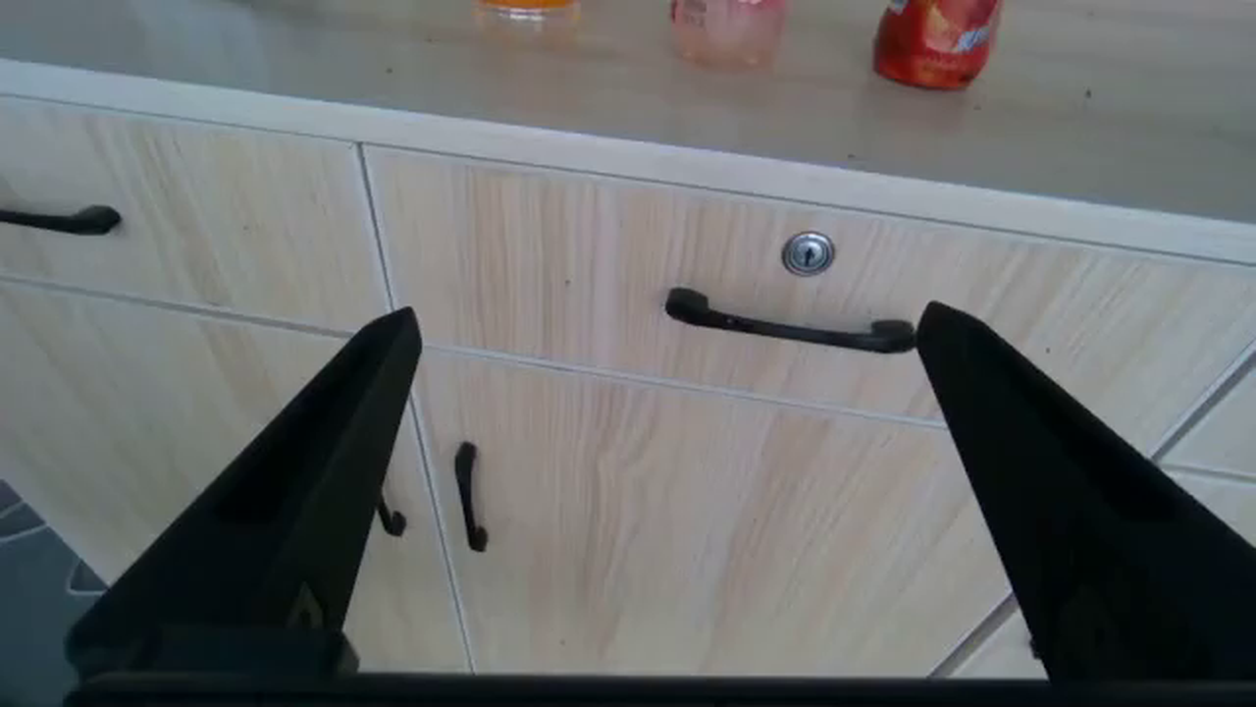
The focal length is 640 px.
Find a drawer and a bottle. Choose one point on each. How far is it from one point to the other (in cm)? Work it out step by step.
Drawer: pixel (538, 258), depth ≈ 33.9 cm
Bottle: pixel (935, 36), depth ≈ 35.0 cm
Gap in the image plane ≈ 25.2 cm
Depth gap = 35.0 − 33.9 = 1.1 cm
Straight-line distance = √(gap in the image plane² + depth gap²) = √(25.2² + 1.1²) = 25.2 cm
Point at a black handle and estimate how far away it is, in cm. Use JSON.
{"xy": [891, 336], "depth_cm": 34.2}
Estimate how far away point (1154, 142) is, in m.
0.343
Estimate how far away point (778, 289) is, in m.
0.339
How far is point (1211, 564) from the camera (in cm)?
6.8
